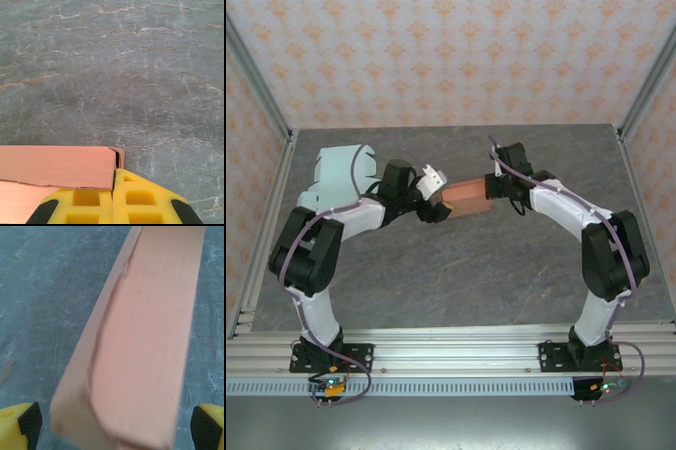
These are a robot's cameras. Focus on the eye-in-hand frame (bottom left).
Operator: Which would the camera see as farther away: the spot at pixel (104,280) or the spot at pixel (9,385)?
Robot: spot at pixel (104,280)
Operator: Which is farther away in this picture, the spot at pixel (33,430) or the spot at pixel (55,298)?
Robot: spot at pixel (55,298)
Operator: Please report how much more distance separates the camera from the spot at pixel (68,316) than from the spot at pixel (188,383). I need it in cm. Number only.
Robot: 3.8
